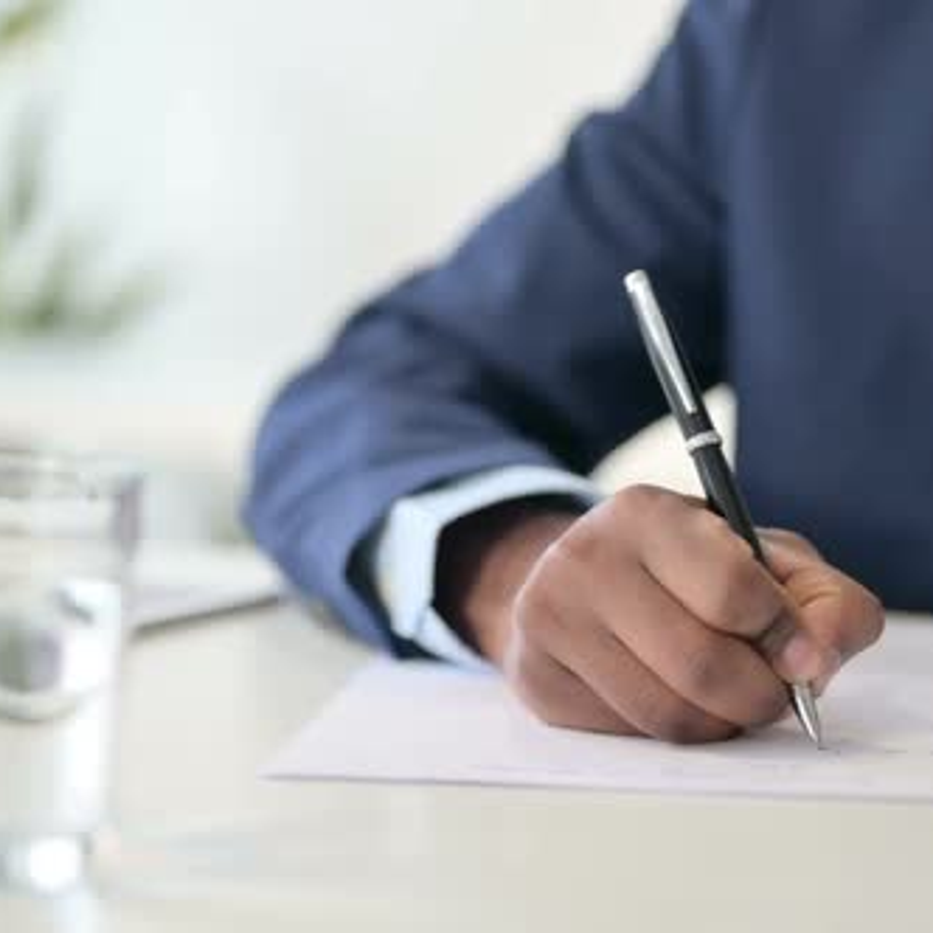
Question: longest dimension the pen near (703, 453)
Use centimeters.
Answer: 14.4 cm

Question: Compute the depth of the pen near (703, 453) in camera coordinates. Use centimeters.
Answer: 87.2 cm

